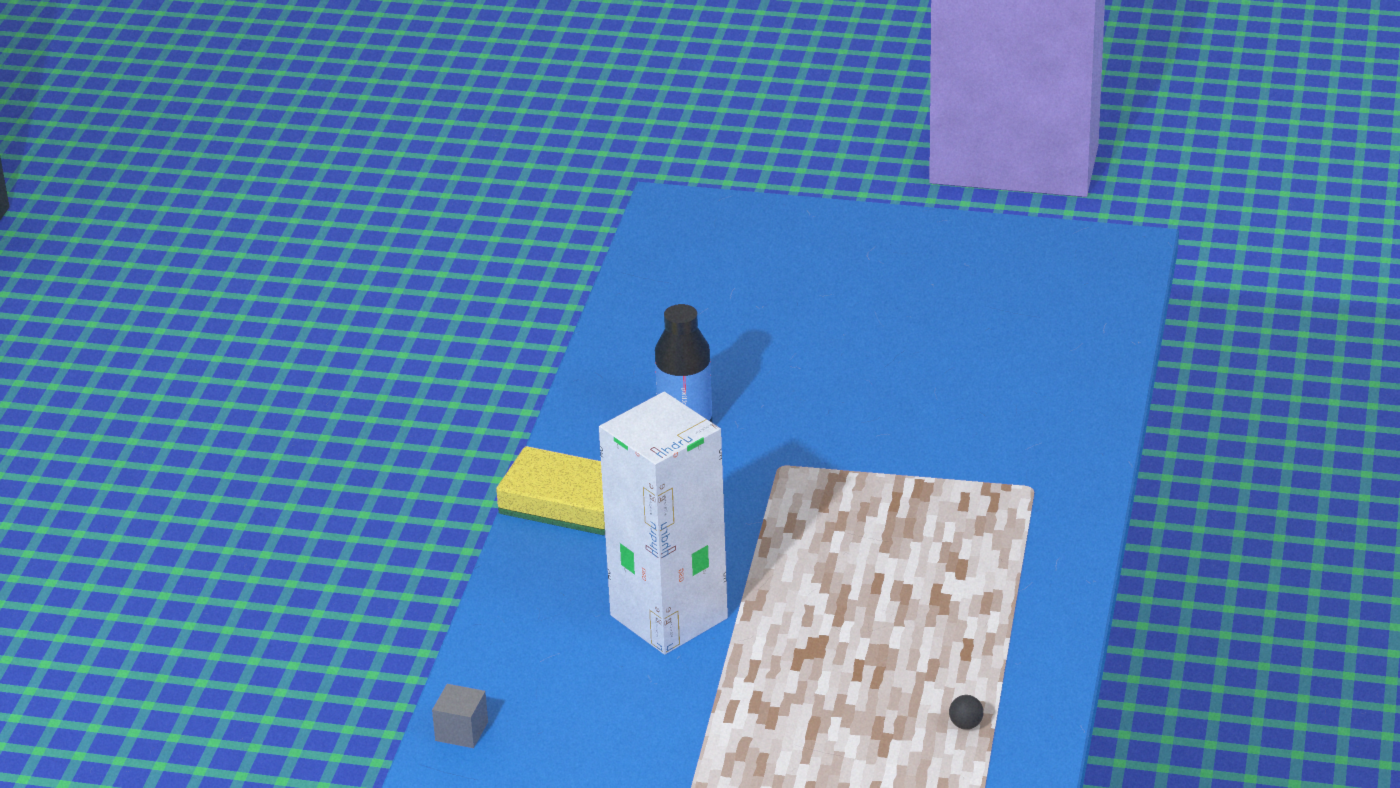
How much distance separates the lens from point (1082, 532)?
2.930 metres

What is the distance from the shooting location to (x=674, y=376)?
3010mm

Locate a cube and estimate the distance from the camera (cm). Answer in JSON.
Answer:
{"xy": [460, 715], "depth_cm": 271.1}

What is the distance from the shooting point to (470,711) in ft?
8.905

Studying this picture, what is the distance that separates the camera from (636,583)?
2801 mm

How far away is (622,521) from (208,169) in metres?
1.989

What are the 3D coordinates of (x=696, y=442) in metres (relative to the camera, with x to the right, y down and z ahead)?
(-0.003, 0.039, 2.720)

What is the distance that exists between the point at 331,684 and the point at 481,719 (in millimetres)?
1031

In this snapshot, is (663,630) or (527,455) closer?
(663,630)

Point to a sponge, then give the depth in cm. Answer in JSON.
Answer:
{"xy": [554, 490], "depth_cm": 295.5}

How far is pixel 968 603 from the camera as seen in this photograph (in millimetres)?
2855

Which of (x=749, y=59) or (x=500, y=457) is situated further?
(x=749, y=59)

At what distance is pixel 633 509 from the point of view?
2.754m

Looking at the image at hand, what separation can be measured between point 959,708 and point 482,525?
133.9 centimetres

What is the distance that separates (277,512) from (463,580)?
0.874ft

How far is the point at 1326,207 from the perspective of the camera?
175.46 inches

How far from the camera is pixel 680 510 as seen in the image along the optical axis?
2.744 m

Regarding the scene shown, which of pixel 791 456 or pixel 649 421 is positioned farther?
pixel 791 456

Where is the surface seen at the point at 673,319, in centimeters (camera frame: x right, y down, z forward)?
(-2.4, -6.6, 299.2)
